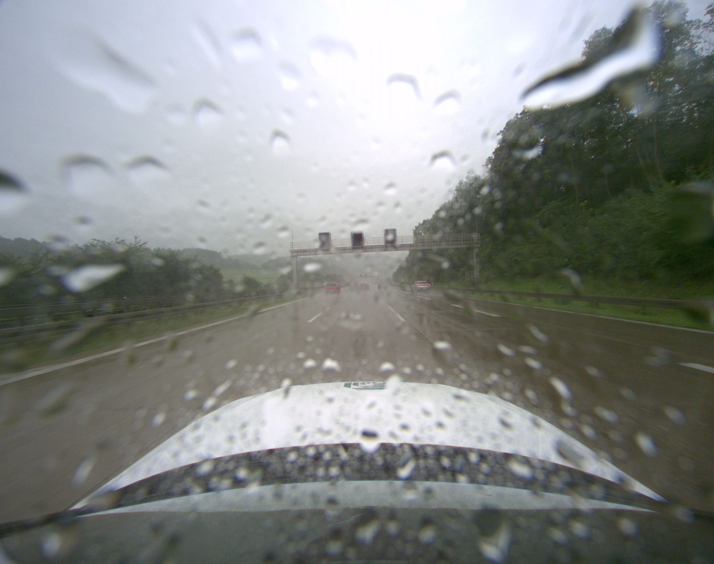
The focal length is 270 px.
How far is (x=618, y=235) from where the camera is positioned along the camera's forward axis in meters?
13.8

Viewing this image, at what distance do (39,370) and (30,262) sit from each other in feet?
109

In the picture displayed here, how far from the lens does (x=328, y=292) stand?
3322cm

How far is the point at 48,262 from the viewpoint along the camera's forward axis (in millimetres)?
27660

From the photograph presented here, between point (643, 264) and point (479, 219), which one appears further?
point (479, 219)

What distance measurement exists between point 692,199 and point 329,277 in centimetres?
2920

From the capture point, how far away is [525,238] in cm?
2975

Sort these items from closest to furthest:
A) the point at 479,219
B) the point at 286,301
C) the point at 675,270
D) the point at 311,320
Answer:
the point at 311,320, the point at 675,270, the point at 286,301, the point at 479,219

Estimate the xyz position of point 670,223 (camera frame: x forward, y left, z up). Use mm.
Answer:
(11426, -13172, 2414)

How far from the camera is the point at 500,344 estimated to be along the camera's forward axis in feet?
21.2

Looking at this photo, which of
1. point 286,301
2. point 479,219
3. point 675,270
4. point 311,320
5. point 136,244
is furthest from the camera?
point 479,219

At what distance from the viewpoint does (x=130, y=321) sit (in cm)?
840

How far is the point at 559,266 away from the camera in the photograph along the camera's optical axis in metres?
20.6

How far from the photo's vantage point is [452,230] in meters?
56.7

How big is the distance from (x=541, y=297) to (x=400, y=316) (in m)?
10.0

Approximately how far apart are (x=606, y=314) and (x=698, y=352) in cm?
649

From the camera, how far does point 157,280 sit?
40.6 metres

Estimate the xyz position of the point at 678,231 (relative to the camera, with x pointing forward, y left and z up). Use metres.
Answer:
(11.19, -13.26, 2.01)

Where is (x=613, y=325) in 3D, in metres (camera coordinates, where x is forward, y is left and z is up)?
(8.38, -7.90, -1.38)

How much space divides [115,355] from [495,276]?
32.3 meters

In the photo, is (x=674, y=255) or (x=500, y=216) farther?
(x=500, y=216)

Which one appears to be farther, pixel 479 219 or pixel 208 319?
pixel 479 219

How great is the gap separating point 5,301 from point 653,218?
46095 millimetres
